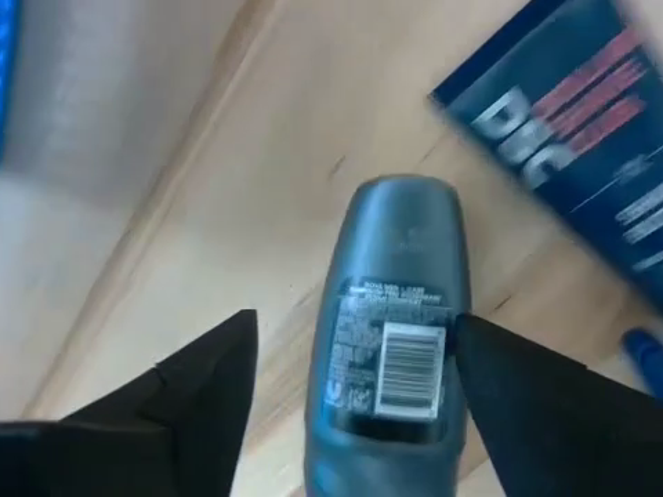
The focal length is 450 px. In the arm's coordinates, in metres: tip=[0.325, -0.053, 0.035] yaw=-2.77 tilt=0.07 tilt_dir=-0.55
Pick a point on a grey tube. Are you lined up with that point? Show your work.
Grey tube: at (391, 325)
Going straight down, the gripper lands at: (357, 328)
Error right in the image ≈ 0.009 m
Error up in the image ≈ 0.001 m
Image right, in the arm's axes = (cos(yaw), sin(yaw)) = (cos(-2.77), sin(-2.77)) = (-0.932, -0.363)
Image up, in the arm's axes = (-sin(yaw), cos(yaw)) = (0.363, -0.932)
Move = error right × image right + error up × image up = 0.009 × (-0.932, -0.363) + 0.001 × (0.363, -0.932) = (-0.008, -0.004) m
Goal = tip + move = (0.325, -0.053) + (-0.008, -0.004) = (0.317, -0.057) m
Length of the move = √((-0.008)² + (-0.004)²) = 0.009 m
Lined up (within 0.02 m)? 0.009 < 0.02, so yes
